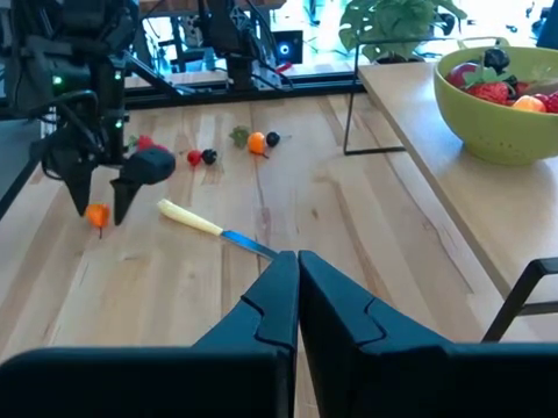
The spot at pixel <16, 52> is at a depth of 361 mm.
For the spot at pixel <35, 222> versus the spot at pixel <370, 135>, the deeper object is the spot at pixel <370, 135>.
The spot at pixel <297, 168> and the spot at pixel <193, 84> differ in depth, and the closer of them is the spot at pixel <297, 168>.
